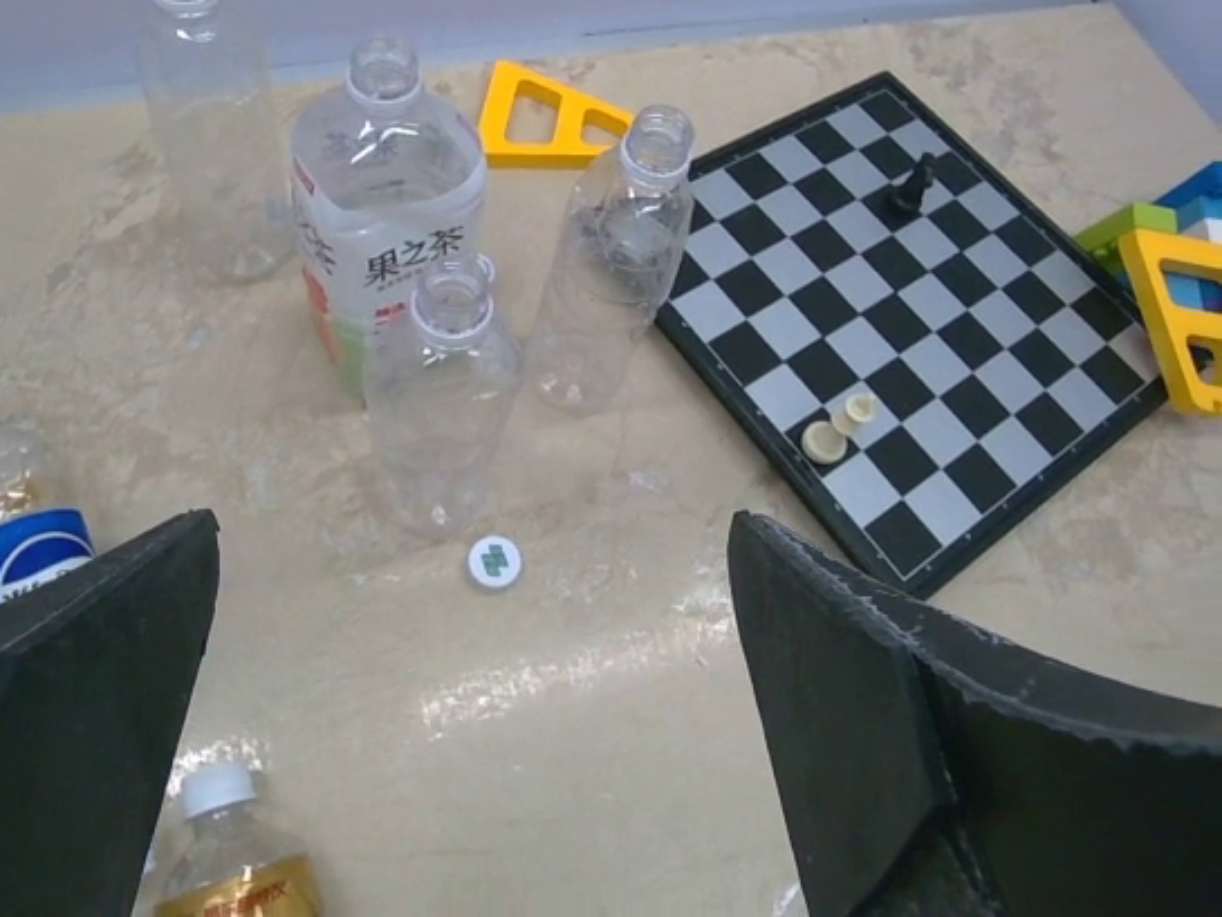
- Find the depth of the chessboard at pixel [1001, 350].
1) 58 cm 2) 32 cm
- 1) 58 cm
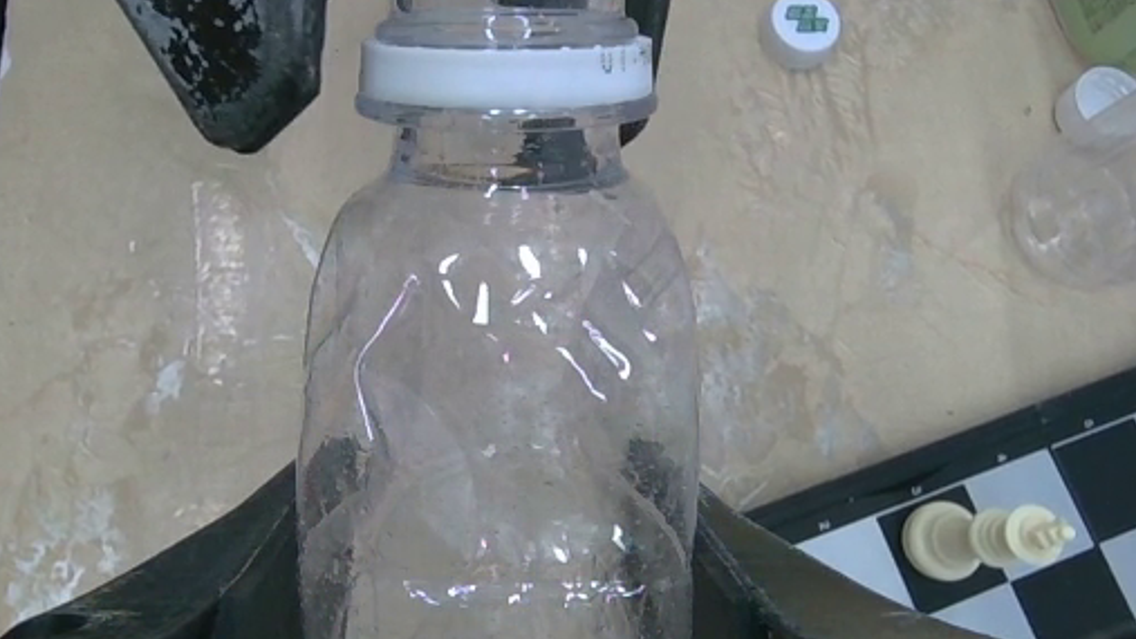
- Find the depth of the bottle at pixel [498, 465].
1) 13 cm 2) 8 cm
- 2) 8 cm
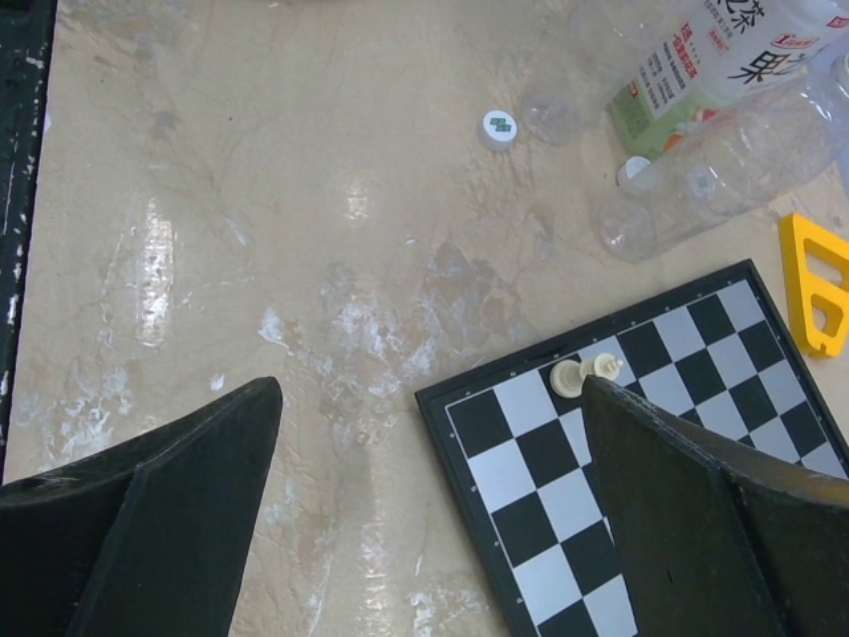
- Find the depth of the chessboard at pixel [709, 352].
1) 4 cm 2) 19 cm 3) 40 cm 4) 9 cm
- 3) 40 cm
